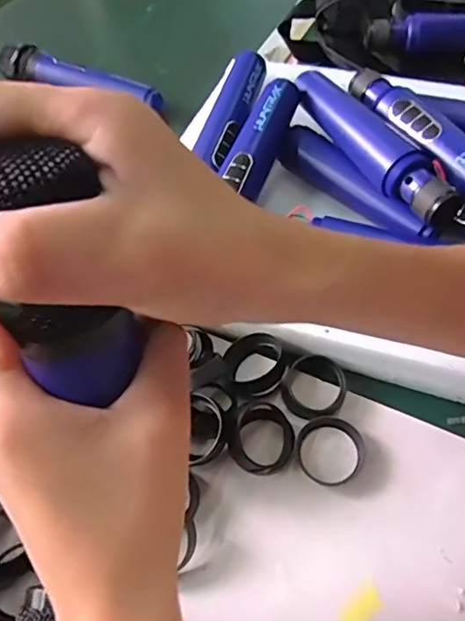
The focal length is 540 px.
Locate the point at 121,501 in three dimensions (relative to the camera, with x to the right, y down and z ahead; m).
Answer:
(-0.036, 0.062, 0.179)

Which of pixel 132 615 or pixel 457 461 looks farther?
pixel 457 461

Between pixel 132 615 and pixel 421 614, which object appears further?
pixel 421 614

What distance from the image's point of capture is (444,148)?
1.273 feet

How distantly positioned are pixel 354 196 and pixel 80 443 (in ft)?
1.063

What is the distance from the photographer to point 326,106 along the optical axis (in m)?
0.441

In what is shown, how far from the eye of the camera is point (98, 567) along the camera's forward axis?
177 mm

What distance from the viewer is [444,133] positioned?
1.284 ft

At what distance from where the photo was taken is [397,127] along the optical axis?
0.405 metres

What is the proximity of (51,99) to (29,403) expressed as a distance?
96 mm

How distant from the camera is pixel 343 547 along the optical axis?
329 millimetres

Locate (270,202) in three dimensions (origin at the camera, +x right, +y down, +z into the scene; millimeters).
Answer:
(35, -99, 496)

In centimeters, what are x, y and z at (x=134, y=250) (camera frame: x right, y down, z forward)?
(-2.6, -1.6, 14.2)

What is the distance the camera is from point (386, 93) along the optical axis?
43.6 centimetres

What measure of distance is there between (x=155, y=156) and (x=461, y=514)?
28.9 centimetres

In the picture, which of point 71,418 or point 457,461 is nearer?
point 71,418

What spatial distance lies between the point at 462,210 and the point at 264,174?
17.5 cm

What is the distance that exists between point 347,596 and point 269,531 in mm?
56

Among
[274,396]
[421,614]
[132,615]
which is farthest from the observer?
[274,396]

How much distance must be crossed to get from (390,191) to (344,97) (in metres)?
0.099

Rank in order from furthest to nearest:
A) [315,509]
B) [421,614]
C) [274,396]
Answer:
1. [274,396]
2. [315,509]
3. [421,614]

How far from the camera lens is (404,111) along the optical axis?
410mm

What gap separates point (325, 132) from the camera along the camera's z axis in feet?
1.455
